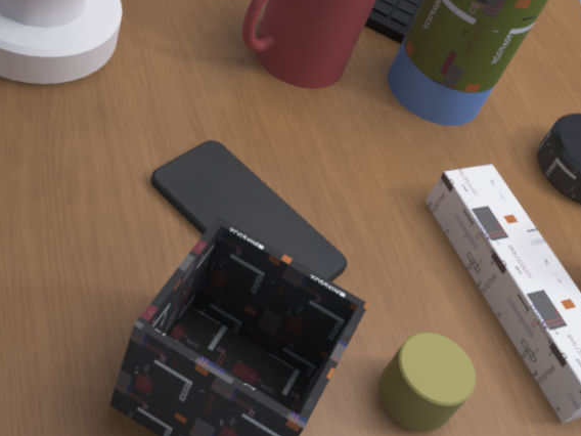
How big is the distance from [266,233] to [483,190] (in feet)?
0.567

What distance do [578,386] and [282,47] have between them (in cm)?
34.3

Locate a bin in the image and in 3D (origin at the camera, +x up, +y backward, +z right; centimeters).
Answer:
(247, 337), at (-7.6, -57.8, -2.8)

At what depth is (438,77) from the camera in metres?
0.742

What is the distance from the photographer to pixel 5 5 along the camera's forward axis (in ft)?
2.119

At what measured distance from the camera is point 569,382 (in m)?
0.603

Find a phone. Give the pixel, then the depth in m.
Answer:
(243, 204), 0.644 m

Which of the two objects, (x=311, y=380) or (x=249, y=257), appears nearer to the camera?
(x=249, y=257)

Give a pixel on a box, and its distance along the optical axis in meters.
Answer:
(531, 294), 0.630 meters

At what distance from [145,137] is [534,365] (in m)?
0.322

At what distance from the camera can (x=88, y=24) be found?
675 millimetres

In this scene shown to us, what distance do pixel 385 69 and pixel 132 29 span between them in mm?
227

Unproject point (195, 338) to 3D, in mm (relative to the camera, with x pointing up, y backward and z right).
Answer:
(-76, -568, -60)

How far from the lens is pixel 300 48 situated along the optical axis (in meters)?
0.725

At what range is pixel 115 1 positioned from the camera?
0.701 metres

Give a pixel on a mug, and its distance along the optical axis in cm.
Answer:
(316, 2), 69.1 cm

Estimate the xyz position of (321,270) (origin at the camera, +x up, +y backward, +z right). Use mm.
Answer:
(-36, -626, 22)

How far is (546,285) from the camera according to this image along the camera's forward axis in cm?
64.0

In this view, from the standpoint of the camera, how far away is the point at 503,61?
73.4cm
